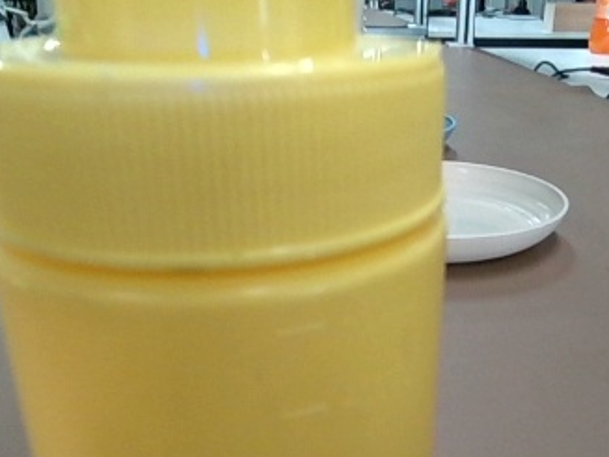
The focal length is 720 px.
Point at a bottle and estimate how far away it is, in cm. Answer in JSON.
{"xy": [218, 256], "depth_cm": 8.0}
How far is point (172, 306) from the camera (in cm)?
8.2
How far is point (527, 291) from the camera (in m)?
0.430
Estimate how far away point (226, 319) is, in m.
0.083
